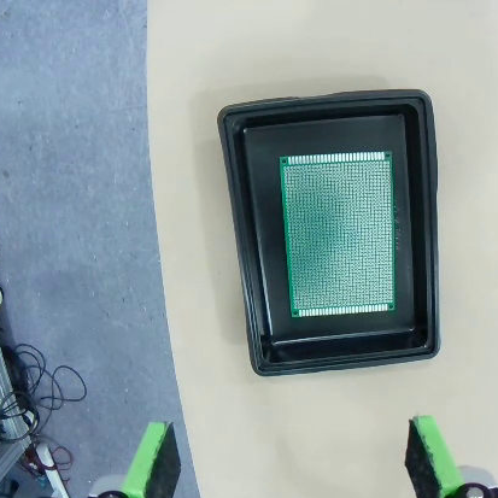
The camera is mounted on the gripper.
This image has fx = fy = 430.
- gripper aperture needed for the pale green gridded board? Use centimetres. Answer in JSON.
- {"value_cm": 8.0}
